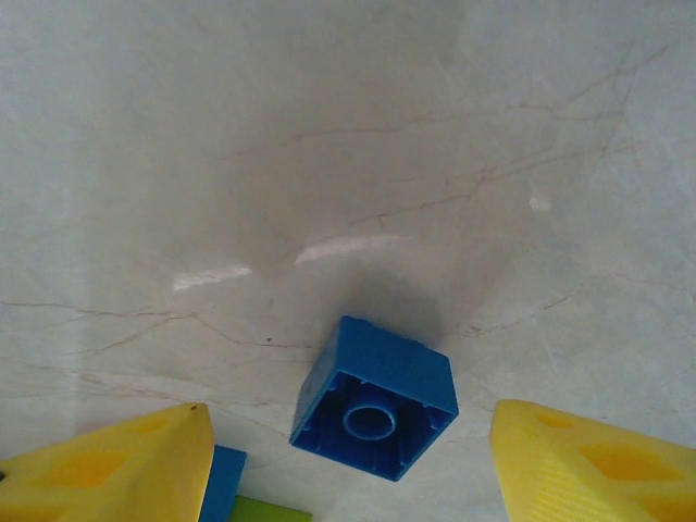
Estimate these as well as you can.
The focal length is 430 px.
the upturned blue lego near x=375, y=397 to point x=535, y=237 straight line: 53 millimetres.
the upturned blue lego near x=375, y=397 distance to camera: 103 millimetres.
point x=363, y=94 camera distance: 86 millimetres.
camera range to point x=147, y=41: 84 millimetres.
